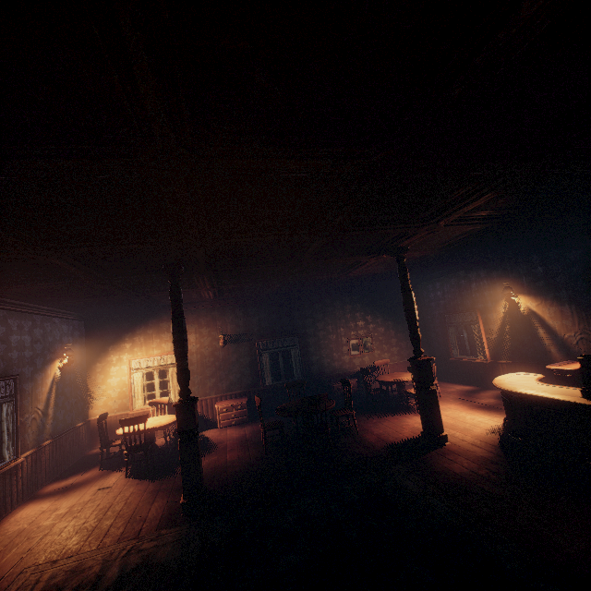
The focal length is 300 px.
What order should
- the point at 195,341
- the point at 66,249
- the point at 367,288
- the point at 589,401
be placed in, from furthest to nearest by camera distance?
the point at 367,288, the point at 195,341, the point at 589,401, the point at 66,249

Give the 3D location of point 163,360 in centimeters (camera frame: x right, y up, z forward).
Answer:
(-417, -206, 937)

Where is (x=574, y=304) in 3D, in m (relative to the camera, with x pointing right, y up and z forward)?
(6.30, -0.20, 6.66)

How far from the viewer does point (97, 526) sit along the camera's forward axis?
454cm

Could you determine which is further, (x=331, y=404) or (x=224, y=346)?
(x=224, y=346)

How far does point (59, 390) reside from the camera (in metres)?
7.41

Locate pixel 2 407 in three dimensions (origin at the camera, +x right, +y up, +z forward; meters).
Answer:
(-5.65, -2.16, 5.70)

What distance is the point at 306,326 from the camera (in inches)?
419

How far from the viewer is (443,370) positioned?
1093 centimetres

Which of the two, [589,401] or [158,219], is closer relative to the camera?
[158,219]

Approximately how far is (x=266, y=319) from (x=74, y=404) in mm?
5892

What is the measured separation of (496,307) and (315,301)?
5589 mm

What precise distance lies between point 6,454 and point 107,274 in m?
3.87

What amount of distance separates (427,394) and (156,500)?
5.24 meters

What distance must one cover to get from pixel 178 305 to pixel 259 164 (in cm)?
330

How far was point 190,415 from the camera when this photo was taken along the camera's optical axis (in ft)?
15.7

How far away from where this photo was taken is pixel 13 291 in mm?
5340

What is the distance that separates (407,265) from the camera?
27.8 feet

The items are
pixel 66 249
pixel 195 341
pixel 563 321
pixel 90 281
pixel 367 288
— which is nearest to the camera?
pixel 66 249

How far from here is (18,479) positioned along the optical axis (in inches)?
223

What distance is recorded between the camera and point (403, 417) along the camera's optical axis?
7.52 meters

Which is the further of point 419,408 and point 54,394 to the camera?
point 54,394

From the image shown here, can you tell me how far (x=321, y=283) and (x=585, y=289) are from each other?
6331 millimetres
